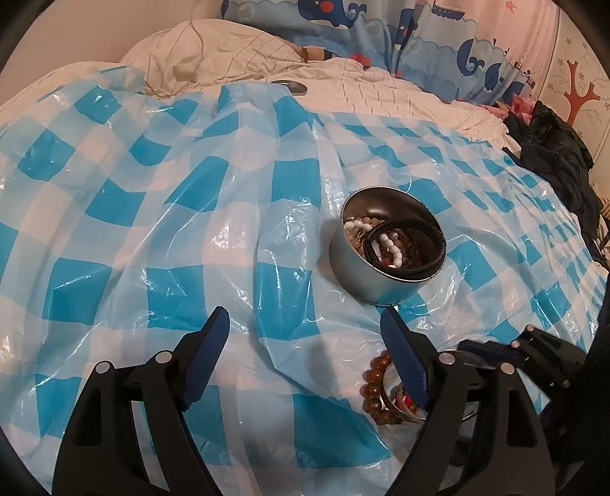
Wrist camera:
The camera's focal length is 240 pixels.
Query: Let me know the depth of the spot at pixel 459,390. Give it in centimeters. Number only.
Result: 5.2
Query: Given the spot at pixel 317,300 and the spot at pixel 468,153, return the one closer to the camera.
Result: spot at pixel 317,300
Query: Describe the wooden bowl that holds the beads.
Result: The container holding the beads is a shiny metal cup, not a wooden bowl.
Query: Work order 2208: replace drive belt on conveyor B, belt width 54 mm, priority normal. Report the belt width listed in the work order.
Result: The belt width listed is 54 mm.
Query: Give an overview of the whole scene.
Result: A checked plastic cover is spread over a bed, with a metal cup of beaded jewellery resting on it. Dark gripper fingers reach in from the bottom, near a brown beaded bracelet. Behind them are pale rumpled bedding, a curtain printed with whales and a dark bundle of fabric at the right.
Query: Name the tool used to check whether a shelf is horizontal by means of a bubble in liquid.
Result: A spirit level
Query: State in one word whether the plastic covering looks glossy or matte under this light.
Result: Glossy
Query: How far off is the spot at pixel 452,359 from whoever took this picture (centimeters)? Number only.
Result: 6.8
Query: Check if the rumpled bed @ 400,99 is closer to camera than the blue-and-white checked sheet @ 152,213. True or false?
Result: false
